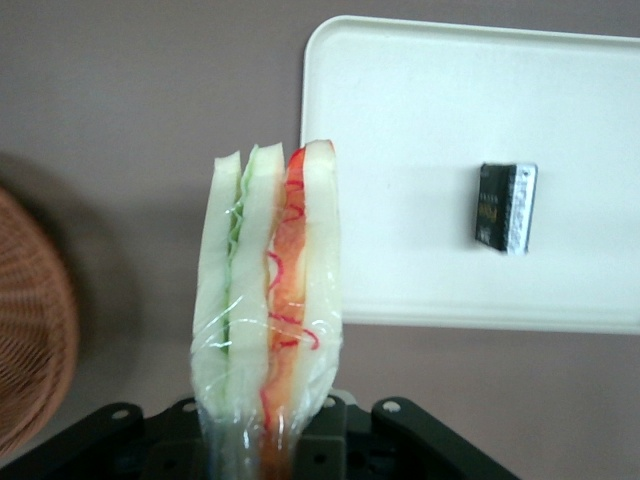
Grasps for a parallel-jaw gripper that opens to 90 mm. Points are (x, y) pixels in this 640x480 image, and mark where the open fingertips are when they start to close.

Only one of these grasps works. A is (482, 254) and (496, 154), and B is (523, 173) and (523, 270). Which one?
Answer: A

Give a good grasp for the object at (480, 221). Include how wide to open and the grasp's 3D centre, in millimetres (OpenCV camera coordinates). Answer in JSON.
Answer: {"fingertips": [[486, 254], [512, 155]], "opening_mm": 89, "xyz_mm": [156, -34, 342]}

